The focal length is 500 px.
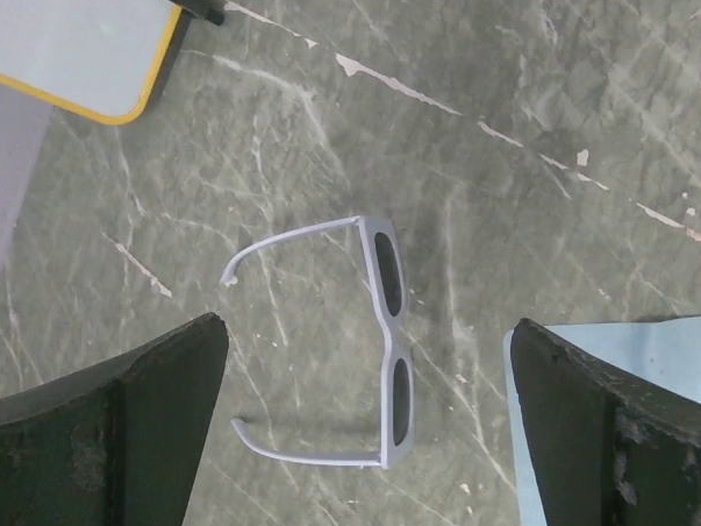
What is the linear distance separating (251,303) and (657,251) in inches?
10.60

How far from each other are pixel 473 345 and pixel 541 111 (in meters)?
0.141

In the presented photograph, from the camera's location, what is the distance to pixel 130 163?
0.444 metres

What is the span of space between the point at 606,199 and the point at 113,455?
0.837 ft

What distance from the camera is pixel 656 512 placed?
0.066 meters

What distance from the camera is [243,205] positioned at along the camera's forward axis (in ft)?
1.257

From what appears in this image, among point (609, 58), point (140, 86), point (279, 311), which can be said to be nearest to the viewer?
point (609, 58)

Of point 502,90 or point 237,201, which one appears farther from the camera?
point 237,201

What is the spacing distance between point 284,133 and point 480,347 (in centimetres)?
20.2

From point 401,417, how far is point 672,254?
174mm

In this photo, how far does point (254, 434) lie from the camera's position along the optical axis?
0.381 meters

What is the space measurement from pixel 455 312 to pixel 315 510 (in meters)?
0.177

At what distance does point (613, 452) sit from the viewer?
79mm

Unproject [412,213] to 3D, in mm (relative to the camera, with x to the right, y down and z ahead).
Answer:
(39, -31, 315)

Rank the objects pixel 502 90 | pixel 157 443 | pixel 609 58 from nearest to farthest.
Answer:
1. pixel 157 443
2. pixel 609 58
3. pixel 502 90

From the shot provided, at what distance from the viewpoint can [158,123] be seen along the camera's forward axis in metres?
0.426

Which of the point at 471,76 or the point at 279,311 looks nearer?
the point at 471,76

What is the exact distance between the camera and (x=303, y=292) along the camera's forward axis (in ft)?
1.172

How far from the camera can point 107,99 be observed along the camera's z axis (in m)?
0.393

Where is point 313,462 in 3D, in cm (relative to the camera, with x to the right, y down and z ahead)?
(-2.3, 12.7, 32.1)

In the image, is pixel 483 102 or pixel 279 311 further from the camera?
pixel 279 311

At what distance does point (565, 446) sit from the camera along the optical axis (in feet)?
0.330

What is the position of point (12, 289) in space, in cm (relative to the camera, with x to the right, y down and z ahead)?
(-34.5, 2.7, 53.5)
